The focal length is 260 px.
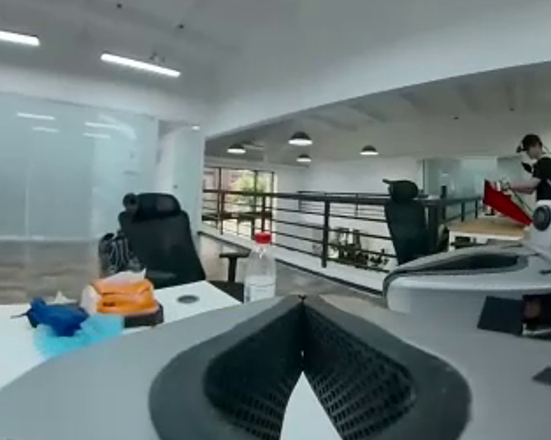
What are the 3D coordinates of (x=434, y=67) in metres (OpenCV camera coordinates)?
(1.540, -1.438, 2.008)

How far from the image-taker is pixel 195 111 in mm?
5407

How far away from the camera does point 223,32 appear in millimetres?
3866

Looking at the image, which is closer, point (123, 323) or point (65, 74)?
point (123, 323)

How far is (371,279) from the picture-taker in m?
3.06

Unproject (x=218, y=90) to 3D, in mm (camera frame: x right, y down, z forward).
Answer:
(-1267, -2719, 5152)

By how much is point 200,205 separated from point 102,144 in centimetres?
227.5

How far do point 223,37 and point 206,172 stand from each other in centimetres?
279.8

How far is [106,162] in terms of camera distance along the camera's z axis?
4.40m

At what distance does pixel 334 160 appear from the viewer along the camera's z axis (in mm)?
5877

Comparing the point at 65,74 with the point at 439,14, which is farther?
the point at 65,74

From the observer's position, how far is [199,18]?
347.4 centimetres

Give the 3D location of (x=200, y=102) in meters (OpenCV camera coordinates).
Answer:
(-1.717, -2.570, 5.453)

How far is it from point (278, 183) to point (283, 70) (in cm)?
263.2

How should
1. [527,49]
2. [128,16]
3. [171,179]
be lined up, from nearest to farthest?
[527,49], [128,16], [171,179]

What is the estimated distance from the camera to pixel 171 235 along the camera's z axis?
180.7 cm

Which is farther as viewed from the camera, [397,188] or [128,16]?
[128,16]

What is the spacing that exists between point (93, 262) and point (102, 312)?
11.921 feet

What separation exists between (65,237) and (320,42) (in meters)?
5.13

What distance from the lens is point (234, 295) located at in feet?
5.33

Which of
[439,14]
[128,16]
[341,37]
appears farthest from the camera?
[128,16]

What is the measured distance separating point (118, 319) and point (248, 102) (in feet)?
14.69

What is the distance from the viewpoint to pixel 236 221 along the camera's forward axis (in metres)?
5.42
